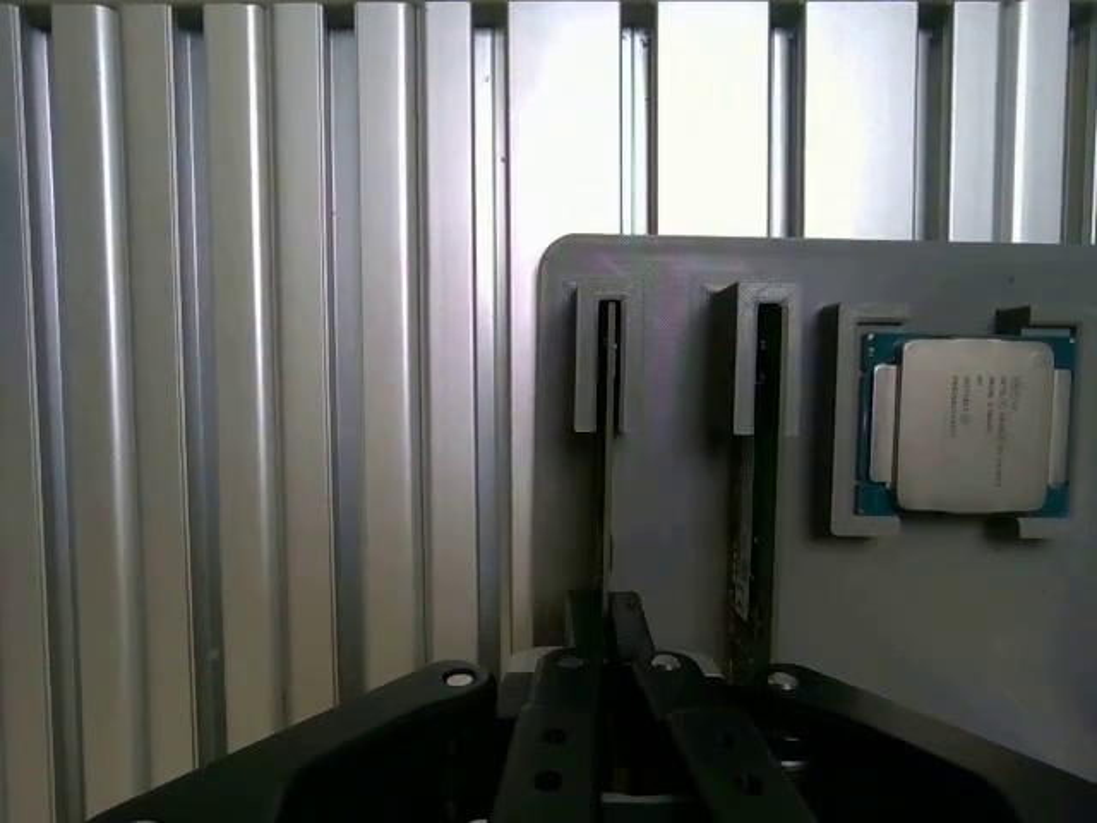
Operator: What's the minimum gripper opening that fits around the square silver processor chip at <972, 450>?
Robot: 3.7 centimeters
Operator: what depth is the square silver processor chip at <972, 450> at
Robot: 16.2 centimeters
